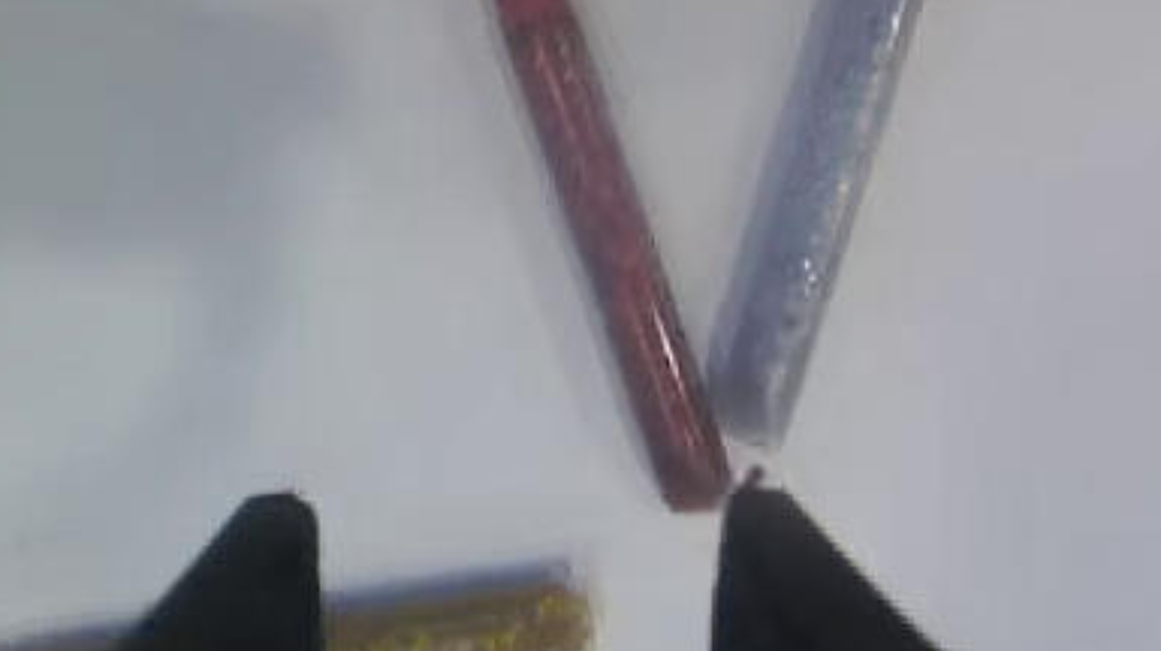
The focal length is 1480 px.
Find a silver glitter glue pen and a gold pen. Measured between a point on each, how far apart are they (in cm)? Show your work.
Silver glitter glue pen: at (842, 88), depth ~ 27.2 cm
Gold pen: at (529, 616), depth ~ 26.8 cm
Difference across the image ~ 11.1 cm
Depth difference = 27.2 - 26.8 = 0.4 cm
Straight-line distance = sqrt(difference across the image**2 + depth difference**2) = sqrt(11.1**2 + 0.4**2) = 11.1 cm
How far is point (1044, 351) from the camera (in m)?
0.28
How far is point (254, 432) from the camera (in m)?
0.27
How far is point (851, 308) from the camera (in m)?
0.28
